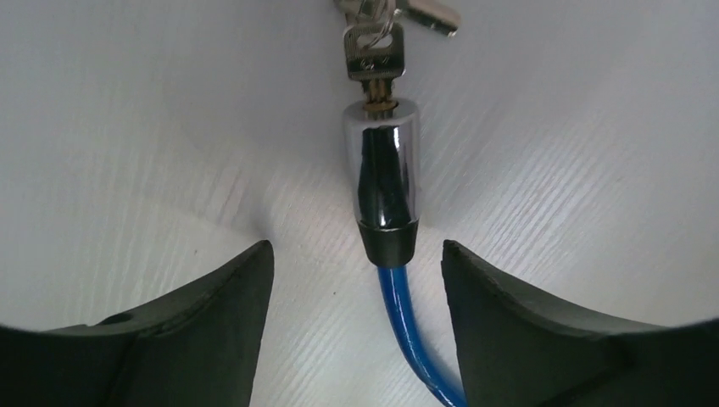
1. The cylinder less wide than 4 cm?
Yes
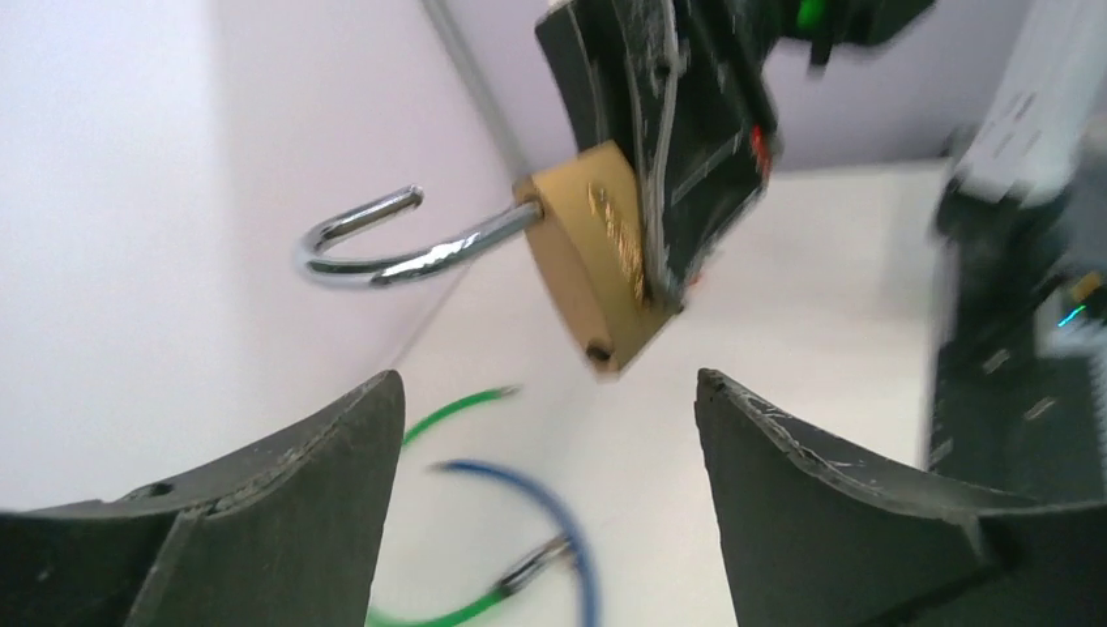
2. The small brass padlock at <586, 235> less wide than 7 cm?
Yes
